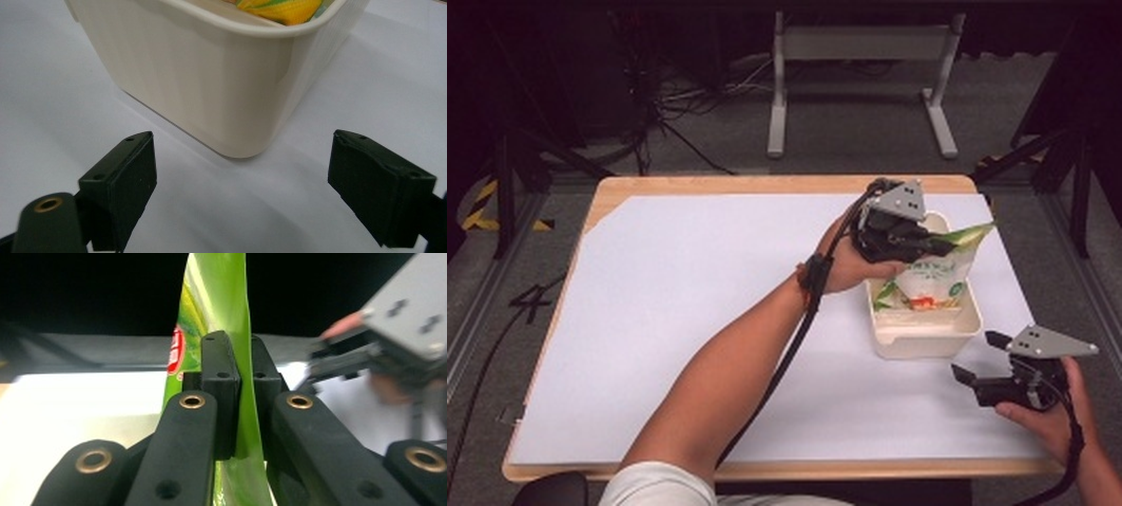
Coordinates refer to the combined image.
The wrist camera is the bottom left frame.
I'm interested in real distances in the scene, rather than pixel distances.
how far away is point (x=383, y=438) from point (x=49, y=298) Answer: 124.6 cm
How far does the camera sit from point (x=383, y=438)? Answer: 30.7 cm
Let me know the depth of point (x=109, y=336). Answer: 137.0 cm
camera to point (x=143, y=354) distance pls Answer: 128.2 cm
